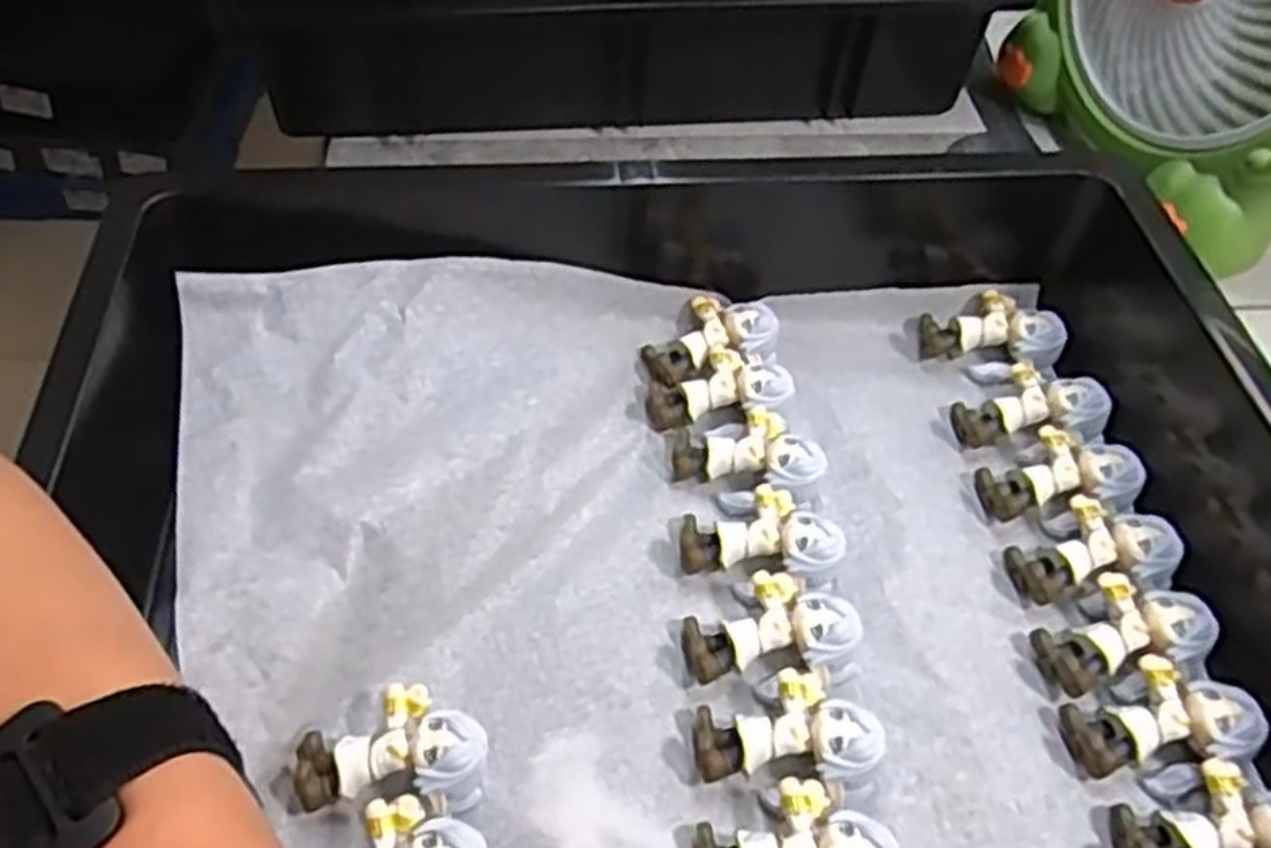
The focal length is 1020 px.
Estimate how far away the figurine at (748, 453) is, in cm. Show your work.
Endpoints: (670, 452), (825, 459)
True size ≈ 6.6 cm
Size in the image = √((825 - 670)² + (459 - 452)²) = 155 px
Distance = focal length × true size / size in the image = 1020 × 6.6 / 155 = 43.4 cm
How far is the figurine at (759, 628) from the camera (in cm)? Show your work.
Endpoints: (679, 641), (856, 611)
True size ≈ 6.6 cm
Size in the image = √((856 - 679)² + (641 - 611)²) = 180 px
Distance = focal length × true size / size in the image = 1020 × 6.6 / 180 = 37.4 cm
